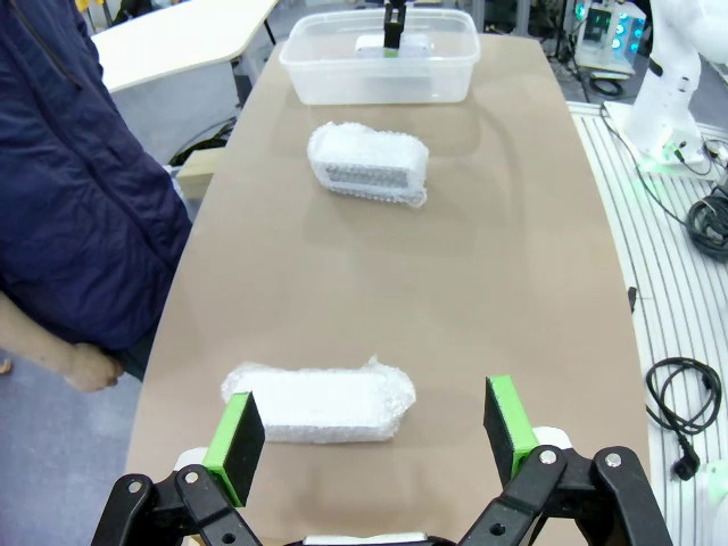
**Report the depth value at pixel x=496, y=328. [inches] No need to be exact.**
18in

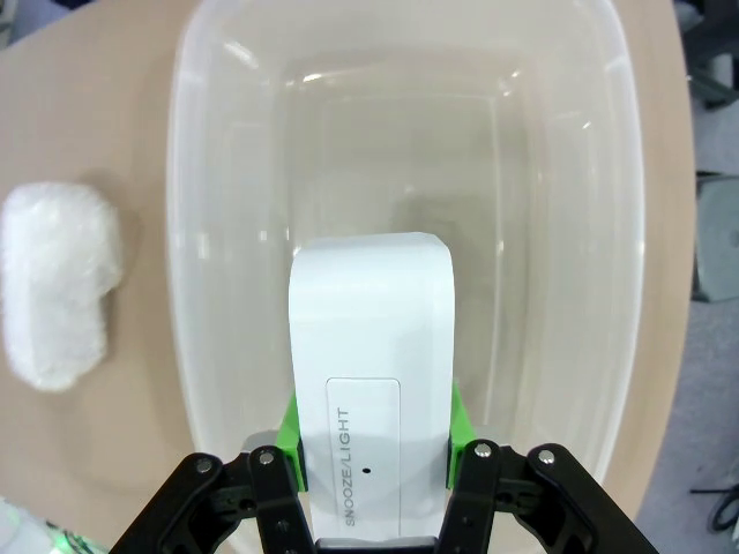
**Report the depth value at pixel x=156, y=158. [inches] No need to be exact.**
11in

